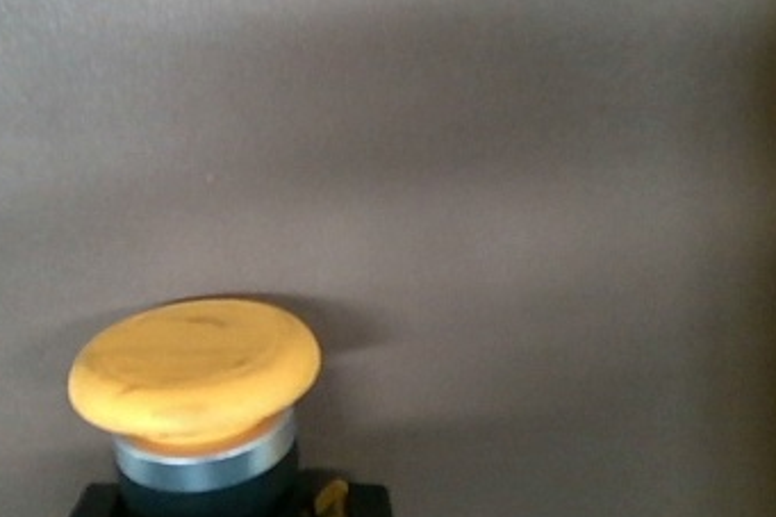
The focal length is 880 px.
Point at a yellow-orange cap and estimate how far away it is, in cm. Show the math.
Position in the image: (190, 379)
Opposite edges: (69, 376), (315, 376)
Apparent span = 315 − 69 = 246 px
Physical span ≈ 3.8 cm
Depth = focal length × physical span ÷ apparent span = 880 × 3.8 ÷ 246 = 13.6 cm
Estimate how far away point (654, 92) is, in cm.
14.1
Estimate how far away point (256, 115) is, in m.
0.15
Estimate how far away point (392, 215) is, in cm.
15.0
